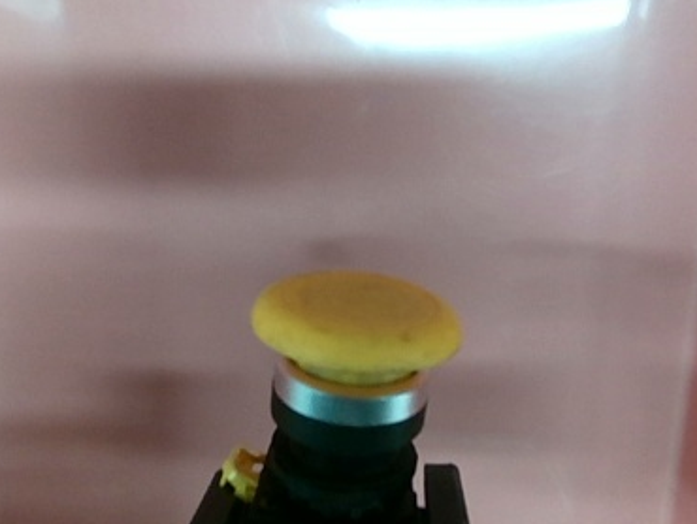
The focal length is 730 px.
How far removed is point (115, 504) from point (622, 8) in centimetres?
21.5

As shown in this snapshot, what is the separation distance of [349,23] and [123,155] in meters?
0.07

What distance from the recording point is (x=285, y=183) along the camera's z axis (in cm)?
20.8

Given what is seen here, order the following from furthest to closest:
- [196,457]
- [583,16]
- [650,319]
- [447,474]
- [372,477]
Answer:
[196,457], [650,319], [583,16], [447,474], [372,477]

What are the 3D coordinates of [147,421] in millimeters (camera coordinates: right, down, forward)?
(-63, 50, 233)

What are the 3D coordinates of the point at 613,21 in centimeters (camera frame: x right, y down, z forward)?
(7.1, -6.4, 18.9)

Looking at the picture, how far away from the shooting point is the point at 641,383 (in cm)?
21.8

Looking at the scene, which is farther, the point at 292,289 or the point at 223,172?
the point at 223,172

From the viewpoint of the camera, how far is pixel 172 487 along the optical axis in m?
0.24

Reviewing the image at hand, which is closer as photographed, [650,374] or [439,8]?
[439,8]

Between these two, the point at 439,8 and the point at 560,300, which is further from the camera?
the point at 560,300

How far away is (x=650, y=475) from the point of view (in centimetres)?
22.6

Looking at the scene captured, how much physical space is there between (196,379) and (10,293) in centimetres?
6.1

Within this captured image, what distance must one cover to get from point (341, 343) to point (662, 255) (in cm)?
12.1

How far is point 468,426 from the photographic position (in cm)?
22.7

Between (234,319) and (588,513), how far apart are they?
12.9 cm

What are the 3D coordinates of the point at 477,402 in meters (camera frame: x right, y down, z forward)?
(0.040, 0.043, 0.224)

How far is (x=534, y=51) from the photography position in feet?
0.63

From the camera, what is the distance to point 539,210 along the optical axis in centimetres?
20.5

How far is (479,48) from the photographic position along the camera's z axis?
19.3 cm

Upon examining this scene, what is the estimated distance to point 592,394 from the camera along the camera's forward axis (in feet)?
0.72

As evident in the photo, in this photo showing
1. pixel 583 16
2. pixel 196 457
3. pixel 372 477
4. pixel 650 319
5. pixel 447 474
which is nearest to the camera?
pixel 372 477

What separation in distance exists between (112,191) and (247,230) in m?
0.04
